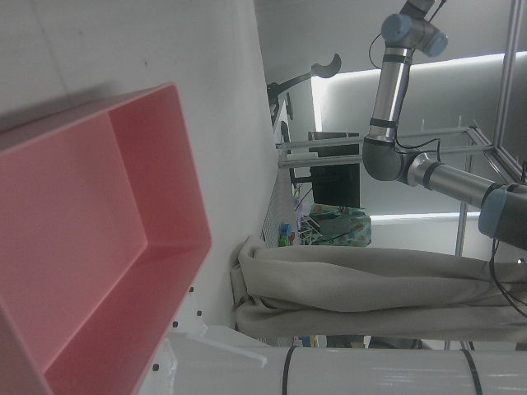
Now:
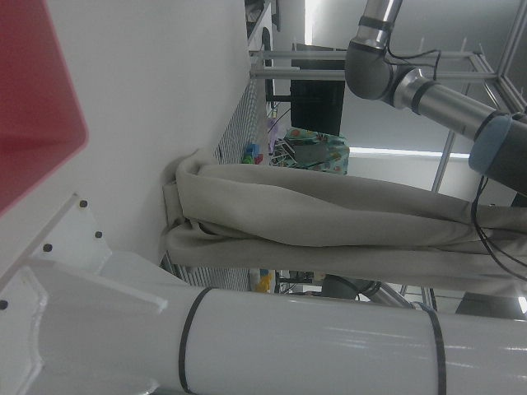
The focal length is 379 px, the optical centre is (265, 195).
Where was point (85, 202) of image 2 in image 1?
[192, 288]
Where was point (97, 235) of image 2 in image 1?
[198, 314]
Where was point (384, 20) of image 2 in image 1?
[389, 120]
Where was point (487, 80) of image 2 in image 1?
[485, 151]
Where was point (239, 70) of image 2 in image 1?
[270, 164]
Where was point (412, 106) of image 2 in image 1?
[424, 183]
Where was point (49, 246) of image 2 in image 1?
[176, 323]
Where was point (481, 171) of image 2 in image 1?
[489, 235]
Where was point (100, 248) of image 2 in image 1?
[200, 324]
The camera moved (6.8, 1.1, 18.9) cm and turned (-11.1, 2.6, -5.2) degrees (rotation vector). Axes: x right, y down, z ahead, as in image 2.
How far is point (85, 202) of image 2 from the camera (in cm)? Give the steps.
Same point in image 1: (192, 288)
Lens distortion: small
With the camera's turn undone = (192, 288) rotated by (11.1, -2.6, 5.2) degrees = (171, 206)
Parallax in x = 171 - 85 = 86 px
Pixels from centre = 171 - 265 = -94 px
Depth = (focal length * move right - pixels from centre * move ahead) / parallax = (379 * 6.8 - (-94) * 18.9) / 86 = (2577.2 - (-1776.6)) / 86 = 4353.8 / 86 = 50.6 cm
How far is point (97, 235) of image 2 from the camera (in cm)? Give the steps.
Same point in image 1: (198, 314)
Lens distortion: small
With the camera's turn undone = (198, 314) rotated by (11.1, -2.6, 5.2) degrees = (176, 231)
Parallax in x = 176 - 97 = 79 px
Pixels from centre = 176 - 265 = -89 px
Depth = (focal length * move right - pixels from centre * move ahead) / parallax = (379 * 6.8 - (-89) * 18.9) / 79 = (2577.2 - (-1682.1)) / 79 = 4259.3 / 79 = 53.9 cm
